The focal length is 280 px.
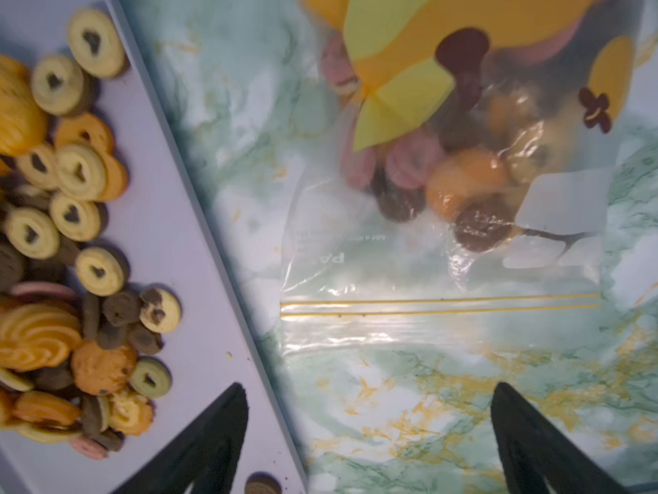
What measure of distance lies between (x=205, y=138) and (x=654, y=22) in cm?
24.4

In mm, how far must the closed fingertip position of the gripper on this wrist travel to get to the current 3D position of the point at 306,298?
95

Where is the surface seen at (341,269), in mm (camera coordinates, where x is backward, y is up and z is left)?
(-176, -13, -10)

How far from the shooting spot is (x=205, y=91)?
167mm

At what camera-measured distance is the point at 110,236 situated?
199 millimetres

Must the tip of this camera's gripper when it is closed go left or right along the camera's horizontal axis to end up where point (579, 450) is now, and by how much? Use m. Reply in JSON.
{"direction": "right", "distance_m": 0.046}

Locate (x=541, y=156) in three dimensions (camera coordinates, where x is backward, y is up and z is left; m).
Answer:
(-0.138, 0.047, -0.118)

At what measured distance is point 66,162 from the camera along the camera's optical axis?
0.581 ft

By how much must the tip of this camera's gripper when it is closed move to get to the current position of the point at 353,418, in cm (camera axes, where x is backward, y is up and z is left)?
(-10.4, -6.6, -0.7)

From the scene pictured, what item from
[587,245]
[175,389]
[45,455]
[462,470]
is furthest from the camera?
[45,455]

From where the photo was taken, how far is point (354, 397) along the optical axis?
0.641ft

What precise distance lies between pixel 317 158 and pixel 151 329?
0.159 m

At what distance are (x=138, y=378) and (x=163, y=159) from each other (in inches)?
5.81

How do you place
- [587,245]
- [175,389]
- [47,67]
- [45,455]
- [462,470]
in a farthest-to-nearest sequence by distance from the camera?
1. [45,455]
2. [175,389]
3. [462,470]
4. [47,67]
5. [587,245]

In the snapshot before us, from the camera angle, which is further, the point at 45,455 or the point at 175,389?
the point at 45,455

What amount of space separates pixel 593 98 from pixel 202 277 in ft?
0.812

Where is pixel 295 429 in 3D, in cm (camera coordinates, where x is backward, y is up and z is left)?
(-21.1, -12.6, 2.3)

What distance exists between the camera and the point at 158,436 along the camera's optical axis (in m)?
0.236

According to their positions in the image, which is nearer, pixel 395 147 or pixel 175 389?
pixel 395 147

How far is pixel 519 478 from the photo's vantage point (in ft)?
0.238

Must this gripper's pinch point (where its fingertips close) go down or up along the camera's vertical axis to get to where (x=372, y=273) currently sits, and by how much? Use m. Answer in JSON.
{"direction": "up", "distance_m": 0.034}

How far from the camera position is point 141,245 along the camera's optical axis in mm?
196

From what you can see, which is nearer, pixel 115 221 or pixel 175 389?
pixel 115 221

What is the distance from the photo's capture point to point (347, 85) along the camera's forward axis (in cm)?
15.0

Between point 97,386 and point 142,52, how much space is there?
20.2cm

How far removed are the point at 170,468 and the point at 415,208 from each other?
14.3cm

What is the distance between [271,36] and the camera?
153 millimetres
